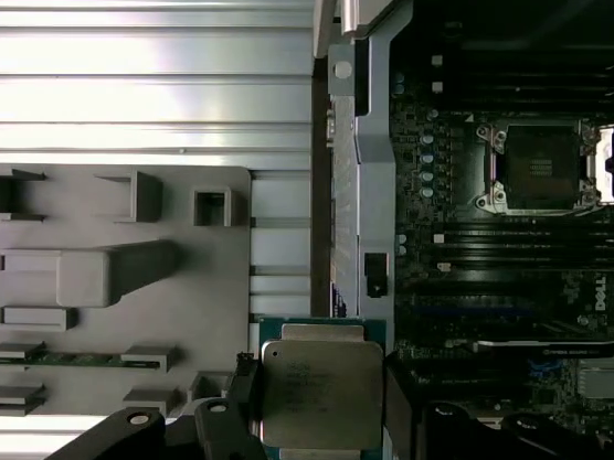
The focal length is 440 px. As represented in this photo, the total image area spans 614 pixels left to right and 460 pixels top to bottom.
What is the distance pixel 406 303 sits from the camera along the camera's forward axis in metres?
0.348

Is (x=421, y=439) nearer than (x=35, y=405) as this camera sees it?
Yes

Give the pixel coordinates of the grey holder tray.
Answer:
(113, 273)

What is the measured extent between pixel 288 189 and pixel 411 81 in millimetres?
130

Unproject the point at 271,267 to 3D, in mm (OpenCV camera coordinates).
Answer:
(-30, 31, 363)

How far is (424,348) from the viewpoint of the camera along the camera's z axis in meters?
0.347

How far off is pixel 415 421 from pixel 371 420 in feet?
0.131

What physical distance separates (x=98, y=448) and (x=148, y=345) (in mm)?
290

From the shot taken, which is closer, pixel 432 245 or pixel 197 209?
pixel 197 209

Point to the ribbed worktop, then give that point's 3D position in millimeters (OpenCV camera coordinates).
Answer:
(113, 63), at (-162, -139, 358)

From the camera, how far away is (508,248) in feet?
1.138

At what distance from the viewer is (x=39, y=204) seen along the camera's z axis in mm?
352

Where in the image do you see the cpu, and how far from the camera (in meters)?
(321, 393), 0.152 meters

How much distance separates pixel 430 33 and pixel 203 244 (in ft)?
0.776

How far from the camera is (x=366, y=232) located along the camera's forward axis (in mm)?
194

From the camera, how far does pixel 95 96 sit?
0.358 m

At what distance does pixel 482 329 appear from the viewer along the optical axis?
30.4 cm

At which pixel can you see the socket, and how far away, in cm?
(540,166), 34.5 cm

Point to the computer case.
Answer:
[343, 172]

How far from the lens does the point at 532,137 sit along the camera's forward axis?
344 mm

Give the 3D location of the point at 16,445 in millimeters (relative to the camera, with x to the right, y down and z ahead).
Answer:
(-246, 182, 363)

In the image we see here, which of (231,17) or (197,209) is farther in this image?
(231,17)
